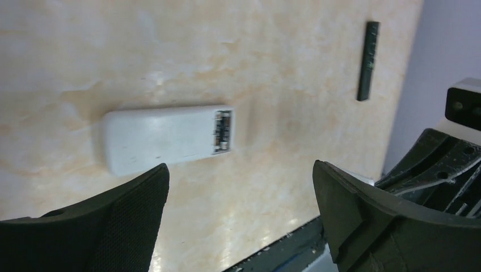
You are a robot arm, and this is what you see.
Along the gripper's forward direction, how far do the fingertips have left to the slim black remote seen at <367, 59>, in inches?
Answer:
13.4 in from the fingertips.
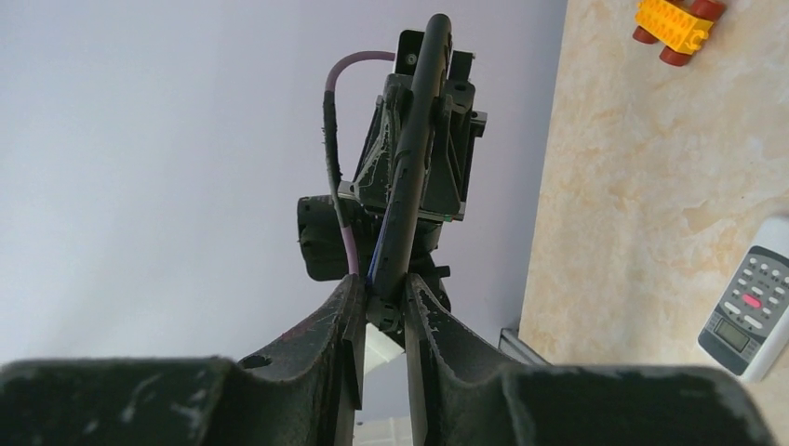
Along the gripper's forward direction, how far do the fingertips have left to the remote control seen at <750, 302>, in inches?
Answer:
3.1 in from the fingertips.
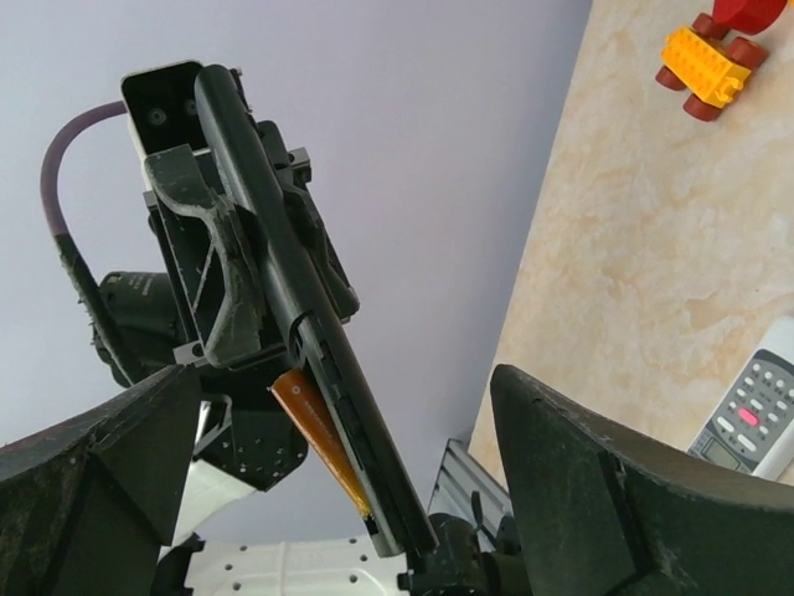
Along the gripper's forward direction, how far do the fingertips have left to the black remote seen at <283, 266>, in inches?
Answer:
0.6 in from the fingertips.
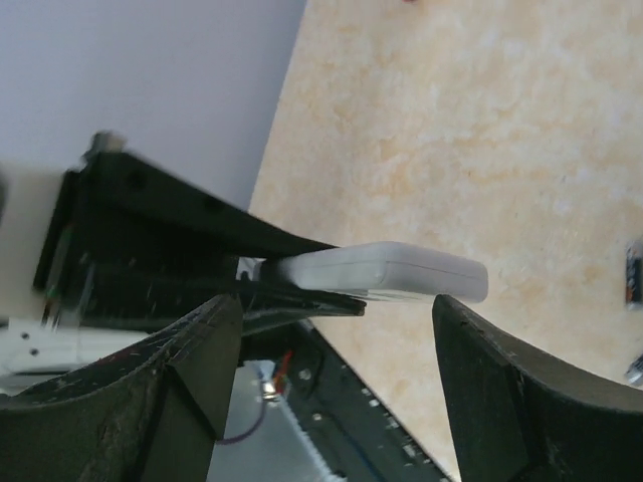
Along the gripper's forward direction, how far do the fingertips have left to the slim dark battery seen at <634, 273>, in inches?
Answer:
3.1 in from the fingertips.
